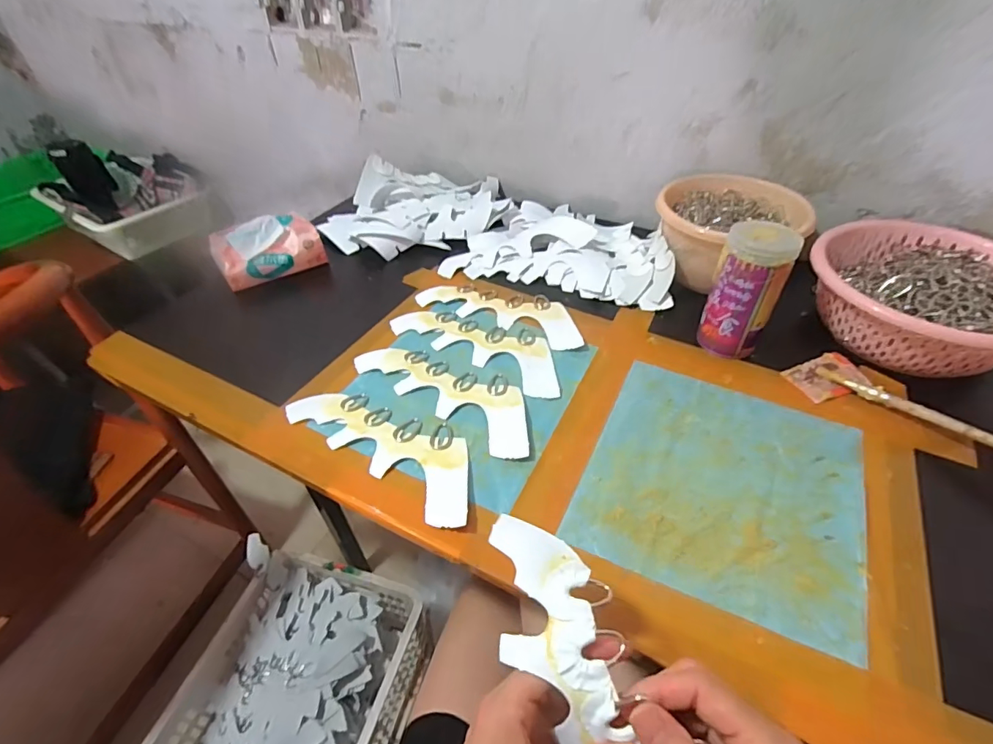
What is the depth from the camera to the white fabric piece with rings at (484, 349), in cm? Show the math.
Opposite edges: (393, 319), (560, 396)
Actual span parallel to the image plane ≈ 21.7 cm
Apparent span = √((560 - 393)² + (396 - 319)²) = 184 px
Focal length ≈ 490 px
Distance = focal length × actual span / apparent span = 490 × 21.7 / 184 = 57.8 cm
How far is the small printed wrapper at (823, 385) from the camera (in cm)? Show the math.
Opposite edges: (780, 373), (870, 383)
Actual span parallel to the image plane ≈ 9.7 cm
Apparent span = √((870 - 780)² + (383 - 373)²) = 91 px
Distance = focal length × actual span / apparent span = 490 × 9.7 / 91 = 52.2 cm
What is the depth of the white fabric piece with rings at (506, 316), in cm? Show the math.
Opposite edges: (421, 291), (584, 345)
Actual span parallel to the image plane ≈ 21.8 cm
Apparent span = √((584 - 421)² + (345 - 291)²) = 172 px
Distance = focal length × actual span / apparent span = 490 × 21.8 / 172 = 62.1 cm
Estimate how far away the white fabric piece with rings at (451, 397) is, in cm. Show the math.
Opposite edges: (364, 353), (530, 454)
Actual span parallel to the image plane ≈ 20.6 cm
Apparent span = √((530 - 364)² + (454 - 353)²) = 194 px
Distance = focal length × actual span / apparent span = 490 × 20.6 / 194 = 52.0 cm
